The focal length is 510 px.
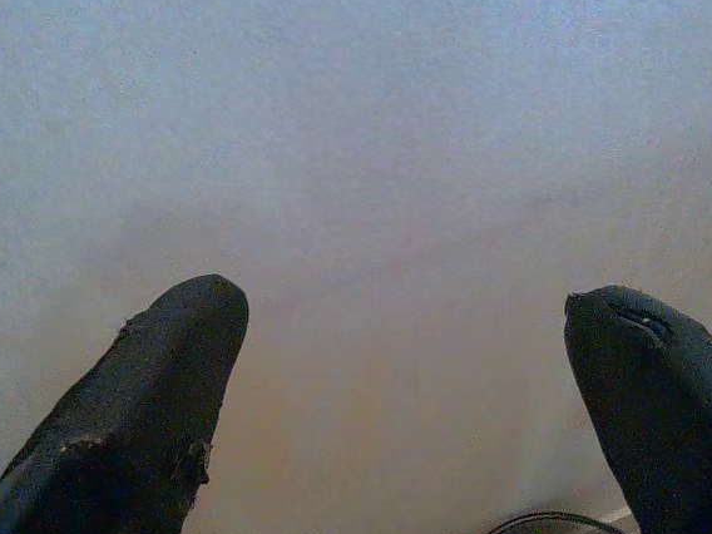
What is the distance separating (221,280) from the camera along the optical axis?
9.8 cm

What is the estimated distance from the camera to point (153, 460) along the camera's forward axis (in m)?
0.066

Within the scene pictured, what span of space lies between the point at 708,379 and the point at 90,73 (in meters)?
0.195

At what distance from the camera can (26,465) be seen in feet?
0.185

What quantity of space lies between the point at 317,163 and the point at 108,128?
8.3 cm

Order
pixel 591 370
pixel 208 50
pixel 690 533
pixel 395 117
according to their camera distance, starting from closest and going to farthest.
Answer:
pixel 690 533, pixel 591 370, pixel 208 50, pixel 395 117

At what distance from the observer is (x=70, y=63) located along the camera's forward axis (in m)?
0.173

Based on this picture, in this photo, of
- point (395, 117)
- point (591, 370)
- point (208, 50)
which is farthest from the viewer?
point (395, 117)

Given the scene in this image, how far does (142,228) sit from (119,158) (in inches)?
1.27

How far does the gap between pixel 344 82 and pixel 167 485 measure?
0.174 meters

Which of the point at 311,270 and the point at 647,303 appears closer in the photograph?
the point at 647,303

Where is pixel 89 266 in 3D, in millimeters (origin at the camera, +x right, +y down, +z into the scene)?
(-114, 0, 219)

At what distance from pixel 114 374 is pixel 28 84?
0.502 feet

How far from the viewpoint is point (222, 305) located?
3.56 inches

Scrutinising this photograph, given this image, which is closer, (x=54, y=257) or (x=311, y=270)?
(x=54, y=257)

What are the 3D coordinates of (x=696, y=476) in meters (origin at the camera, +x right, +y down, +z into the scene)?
(0.044, 0.027, 0.064)

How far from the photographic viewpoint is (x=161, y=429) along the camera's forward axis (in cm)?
6.7

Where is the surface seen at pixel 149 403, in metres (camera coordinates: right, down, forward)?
(-0.026, 0.017, 0.065)

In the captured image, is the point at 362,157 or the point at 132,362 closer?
the point at 132,362

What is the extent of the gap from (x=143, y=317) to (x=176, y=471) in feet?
0.079

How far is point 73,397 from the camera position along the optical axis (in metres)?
0.064

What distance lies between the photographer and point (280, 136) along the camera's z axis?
0.212 m

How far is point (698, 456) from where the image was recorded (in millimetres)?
64
